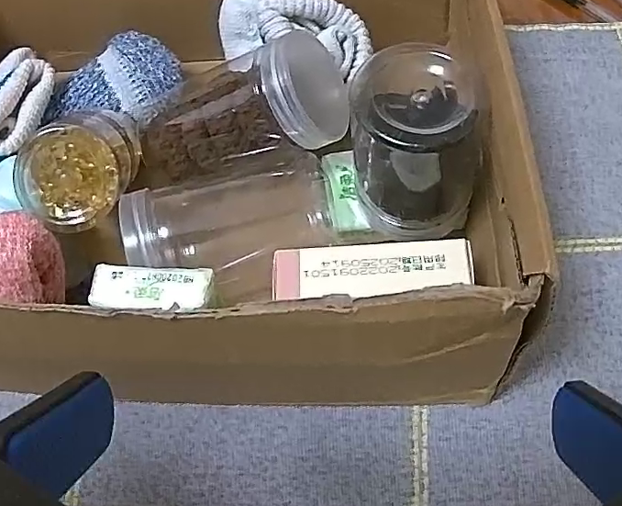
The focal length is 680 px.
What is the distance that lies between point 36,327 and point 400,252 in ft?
0.468

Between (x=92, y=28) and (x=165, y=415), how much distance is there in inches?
9.13

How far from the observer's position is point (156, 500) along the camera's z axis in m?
0.271

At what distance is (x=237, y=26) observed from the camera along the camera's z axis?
1.114ft

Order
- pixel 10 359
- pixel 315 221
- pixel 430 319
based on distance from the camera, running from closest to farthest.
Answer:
1. pixel 430 319
2. pixel 10 359
3. pixel 315 221

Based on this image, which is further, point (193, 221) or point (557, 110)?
point (557, 110)

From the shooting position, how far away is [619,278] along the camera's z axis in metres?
0.304

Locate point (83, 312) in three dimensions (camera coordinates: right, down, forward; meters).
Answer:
(-0.069, 0.018, 0.198)

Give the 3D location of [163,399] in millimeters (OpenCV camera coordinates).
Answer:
(-64, 63, 286)

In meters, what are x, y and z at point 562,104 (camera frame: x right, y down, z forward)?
(0.143, -0.084, 0.364)

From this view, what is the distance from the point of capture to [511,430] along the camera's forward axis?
0.273 meters

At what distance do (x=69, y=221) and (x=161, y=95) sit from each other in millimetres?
99

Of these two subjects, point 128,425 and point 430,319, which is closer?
point 430,319

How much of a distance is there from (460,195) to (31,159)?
18.5 cm

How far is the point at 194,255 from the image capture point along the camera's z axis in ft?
0.953

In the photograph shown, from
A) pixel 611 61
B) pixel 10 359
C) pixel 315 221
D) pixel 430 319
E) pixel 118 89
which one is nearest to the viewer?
pixel 430 319

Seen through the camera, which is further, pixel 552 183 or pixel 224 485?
pixel 552 183

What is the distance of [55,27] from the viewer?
37.6 cm

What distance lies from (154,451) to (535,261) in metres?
0.179

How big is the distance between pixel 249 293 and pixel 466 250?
93mm

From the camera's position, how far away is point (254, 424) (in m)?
0.285

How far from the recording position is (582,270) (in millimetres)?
308

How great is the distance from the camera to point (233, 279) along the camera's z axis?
0.295m
